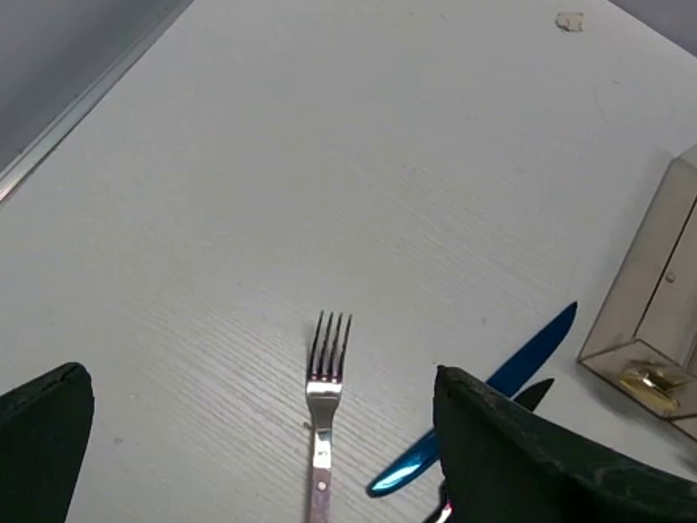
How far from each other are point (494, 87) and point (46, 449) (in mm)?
498

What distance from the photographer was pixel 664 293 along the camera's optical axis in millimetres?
512

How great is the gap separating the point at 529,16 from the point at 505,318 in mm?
286

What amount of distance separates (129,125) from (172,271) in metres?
0.12

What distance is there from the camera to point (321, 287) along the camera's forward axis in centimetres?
43.6

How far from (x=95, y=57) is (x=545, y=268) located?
37.6 cm

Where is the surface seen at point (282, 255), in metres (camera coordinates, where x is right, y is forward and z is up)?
(-0.047, 0.437, 0.004)

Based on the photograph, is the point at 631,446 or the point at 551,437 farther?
the point at 631,446

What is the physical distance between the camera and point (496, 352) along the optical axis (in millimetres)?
454

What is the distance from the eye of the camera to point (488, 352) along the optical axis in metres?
0.45

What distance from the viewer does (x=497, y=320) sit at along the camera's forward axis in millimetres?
464

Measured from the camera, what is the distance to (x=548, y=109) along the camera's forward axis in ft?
1.80

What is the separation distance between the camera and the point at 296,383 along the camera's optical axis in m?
0.41

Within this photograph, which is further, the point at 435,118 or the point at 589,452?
the point at 435,118

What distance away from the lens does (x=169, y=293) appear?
0.41 m

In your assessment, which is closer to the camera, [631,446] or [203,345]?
[203,345]

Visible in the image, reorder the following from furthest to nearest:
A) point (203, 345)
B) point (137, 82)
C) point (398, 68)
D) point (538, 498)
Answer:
1. point (398, 68)
2. point (137, 82)
3. point (203, 345)
4. point (538, 498)

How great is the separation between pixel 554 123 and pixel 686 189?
11.3cm

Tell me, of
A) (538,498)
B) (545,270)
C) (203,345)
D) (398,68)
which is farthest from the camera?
(398,68)

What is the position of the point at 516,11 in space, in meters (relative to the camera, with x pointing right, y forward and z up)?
(0.147, 0.579, 0.219)

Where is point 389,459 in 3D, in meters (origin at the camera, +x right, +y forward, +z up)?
(0.027, 0.405, -0.131)

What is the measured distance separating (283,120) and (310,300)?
144 millimetres

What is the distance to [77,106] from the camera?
17.38 inches
